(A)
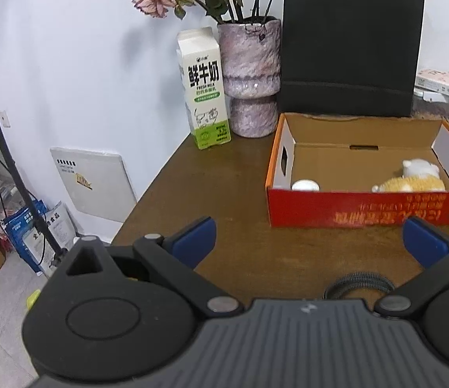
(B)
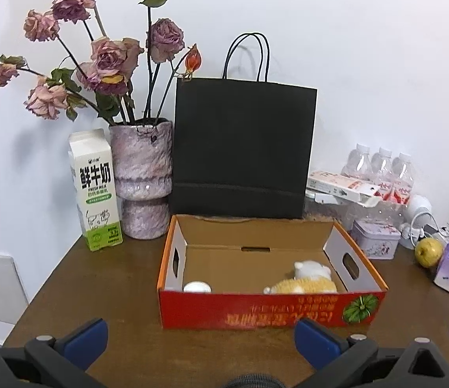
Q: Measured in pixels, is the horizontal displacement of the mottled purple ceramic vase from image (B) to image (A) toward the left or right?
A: right
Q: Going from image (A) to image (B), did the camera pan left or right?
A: right
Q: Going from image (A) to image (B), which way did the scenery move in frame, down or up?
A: down
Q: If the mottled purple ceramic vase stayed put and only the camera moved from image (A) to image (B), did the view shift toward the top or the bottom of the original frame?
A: the top
